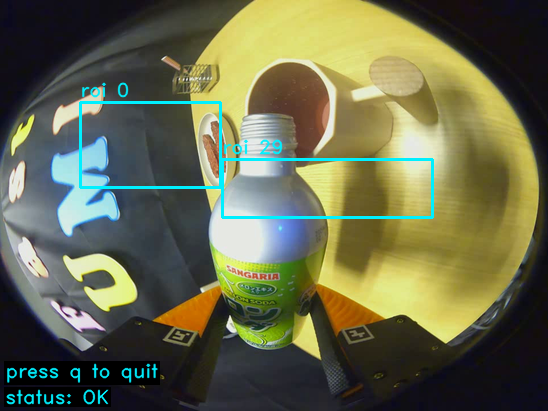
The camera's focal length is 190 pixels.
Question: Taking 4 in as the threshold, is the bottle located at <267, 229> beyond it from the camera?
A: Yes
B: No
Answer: B

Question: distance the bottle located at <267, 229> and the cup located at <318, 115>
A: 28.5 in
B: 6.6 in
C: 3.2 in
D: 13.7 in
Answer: B

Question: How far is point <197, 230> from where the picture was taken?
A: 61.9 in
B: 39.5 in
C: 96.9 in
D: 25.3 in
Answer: D

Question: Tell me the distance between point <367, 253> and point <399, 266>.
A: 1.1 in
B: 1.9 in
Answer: B

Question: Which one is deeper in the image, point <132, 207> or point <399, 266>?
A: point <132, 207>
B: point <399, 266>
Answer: A

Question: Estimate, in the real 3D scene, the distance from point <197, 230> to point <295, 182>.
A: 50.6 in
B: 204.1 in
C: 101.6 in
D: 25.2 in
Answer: D

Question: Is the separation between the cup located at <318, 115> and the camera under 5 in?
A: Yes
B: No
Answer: B

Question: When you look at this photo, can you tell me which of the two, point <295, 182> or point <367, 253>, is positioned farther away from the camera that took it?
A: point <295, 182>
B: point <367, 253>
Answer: B

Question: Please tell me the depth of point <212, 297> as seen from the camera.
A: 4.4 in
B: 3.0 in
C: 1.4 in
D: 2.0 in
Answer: A

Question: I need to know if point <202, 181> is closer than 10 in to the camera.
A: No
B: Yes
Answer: A

